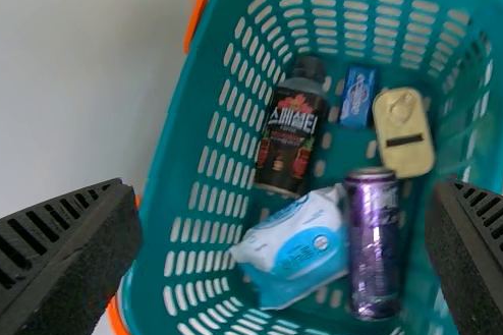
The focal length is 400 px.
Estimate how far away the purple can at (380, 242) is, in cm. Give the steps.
Physical size ≈ 4.8 cm
Edge pixels: (350, 244), (397, 242)
Size in pixels = √((397 - 350)² + (244 - 242)²) = 47 px
Depth = focal length × physical size / size in pixels = 400 × 4.8 / 47 = 40.9 cm
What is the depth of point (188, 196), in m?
0.355
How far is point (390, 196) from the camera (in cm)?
39.5
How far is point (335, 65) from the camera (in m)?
0.506
